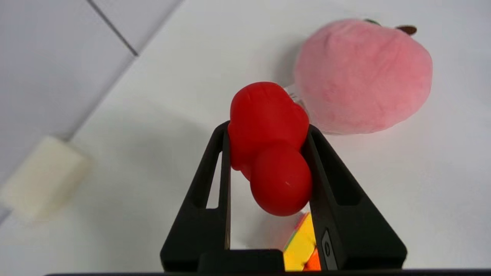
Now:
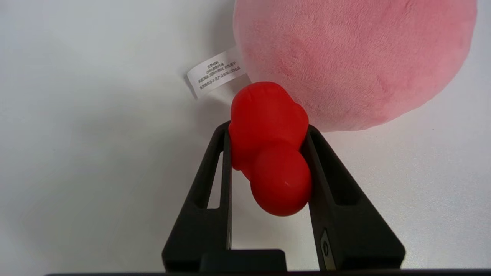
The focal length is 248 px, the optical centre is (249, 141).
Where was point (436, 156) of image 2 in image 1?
[427, 154]
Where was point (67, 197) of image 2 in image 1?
[189, 172]
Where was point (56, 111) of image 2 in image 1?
[181, 120]
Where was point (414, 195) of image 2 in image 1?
[411, 178]
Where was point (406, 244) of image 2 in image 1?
[406, 207]
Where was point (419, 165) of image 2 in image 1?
[415, 159]
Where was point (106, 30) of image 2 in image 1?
[211, 71]
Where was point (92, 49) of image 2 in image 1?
[202, 82]
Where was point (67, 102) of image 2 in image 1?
[188, 115]
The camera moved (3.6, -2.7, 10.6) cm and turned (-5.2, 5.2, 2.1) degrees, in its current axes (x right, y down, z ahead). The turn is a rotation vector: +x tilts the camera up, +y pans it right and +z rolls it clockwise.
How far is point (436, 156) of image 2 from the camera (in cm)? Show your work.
Match in image 1: (427, 154)
Lens distortion: small
With the camera's turn undone = (427, 154) rotated by (5.2, -5.2, -2.1) degrees = (395, 126)
Parallax in x = 395 - 436 = -41 px
Pixels from centre = 395 - 249 = 146 px
Depth = (focal length * move right - pixels from centre * move ahead) / parallax = (248 * 3.6 - 146 * 10.6) / (-41) = (892.8 - 1547.6) / (-41) = -654.8 / (-41) = 16.0 cm
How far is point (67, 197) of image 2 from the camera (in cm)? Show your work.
Match in image 1: (189, 172)
Lens distortion: small
With the camera's turn undone = (189, 172) rotated by (5.2, -5.2, -2.1) degrees = (166, 152)
Parallax in x = 166 - 67 = 99 px
Pixels from centre = 166 - 249 = -83 px
Depth = (focal length * move right - pixels from centre * move ahead) / parallax = (248 * 3.6 - (-83) * 10.6) / 99 = (892.8 - (-879.8)) / 99 = 1772.6 / 99 = 17.9 cm
